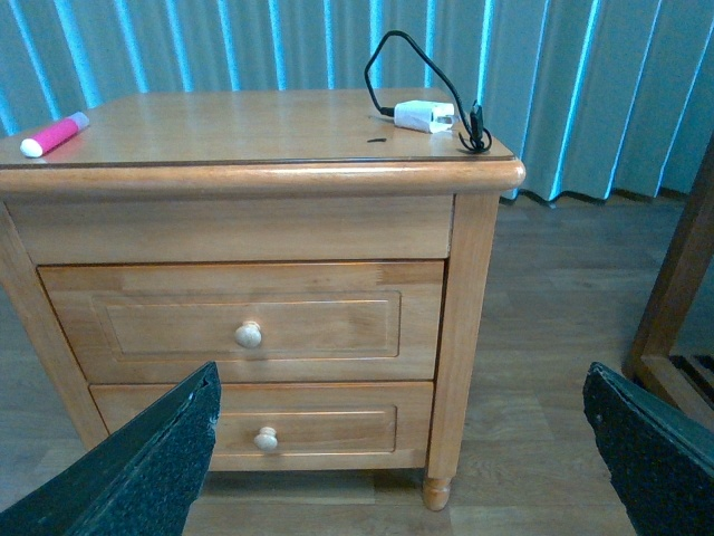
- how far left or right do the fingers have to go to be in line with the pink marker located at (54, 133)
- Left: 28.8 centimeters
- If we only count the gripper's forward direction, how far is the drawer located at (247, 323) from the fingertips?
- 27.7 centimeters
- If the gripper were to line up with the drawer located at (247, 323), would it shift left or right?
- Left
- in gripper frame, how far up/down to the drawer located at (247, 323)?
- Down: 19.0 centimeters
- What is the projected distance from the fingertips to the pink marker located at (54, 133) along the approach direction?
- 33.8 centimeters
